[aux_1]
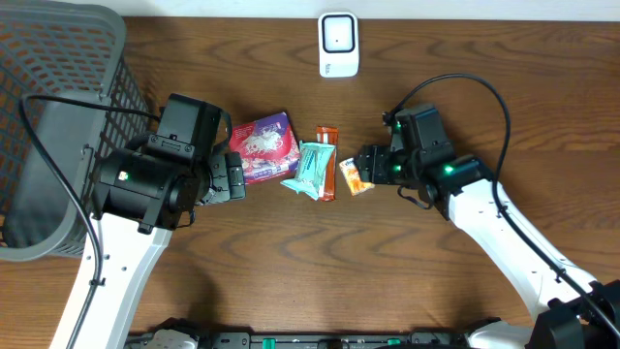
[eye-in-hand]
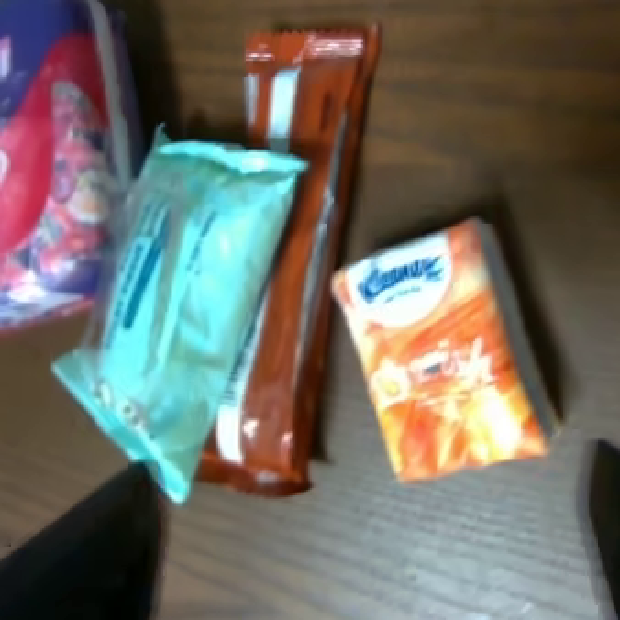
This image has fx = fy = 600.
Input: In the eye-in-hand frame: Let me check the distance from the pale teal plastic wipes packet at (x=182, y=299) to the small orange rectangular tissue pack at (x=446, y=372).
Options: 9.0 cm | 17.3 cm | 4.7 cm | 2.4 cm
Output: 9.0 cm
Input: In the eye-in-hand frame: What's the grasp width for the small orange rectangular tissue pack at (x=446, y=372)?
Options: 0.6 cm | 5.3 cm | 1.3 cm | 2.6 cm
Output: 5.3 cm
